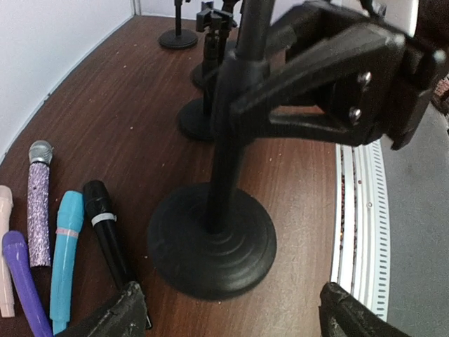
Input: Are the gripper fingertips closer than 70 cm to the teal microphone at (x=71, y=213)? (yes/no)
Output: yes
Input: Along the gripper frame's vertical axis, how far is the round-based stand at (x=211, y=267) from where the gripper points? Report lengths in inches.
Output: down 1.6 in
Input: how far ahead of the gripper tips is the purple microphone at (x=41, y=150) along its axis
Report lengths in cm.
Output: about 26.0 cm
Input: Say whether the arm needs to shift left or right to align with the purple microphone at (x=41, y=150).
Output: left
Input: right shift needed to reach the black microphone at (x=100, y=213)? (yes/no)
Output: no
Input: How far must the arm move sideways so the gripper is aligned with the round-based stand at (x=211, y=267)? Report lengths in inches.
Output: left 0.6 in
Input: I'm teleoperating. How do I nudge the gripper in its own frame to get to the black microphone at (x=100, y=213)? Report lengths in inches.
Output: left 7.6 in, down 3.5 in, forward 7.5 in
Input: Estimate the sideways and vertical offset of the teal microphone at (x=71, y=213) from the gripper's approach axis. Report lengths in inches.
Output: left 9.6 in, down 3.5 in
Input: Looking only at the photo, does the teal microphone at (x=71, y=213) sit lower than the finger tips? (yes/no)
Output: no
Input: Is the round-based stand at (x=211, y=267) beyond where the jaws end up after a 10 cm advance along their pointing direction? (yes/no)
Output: no
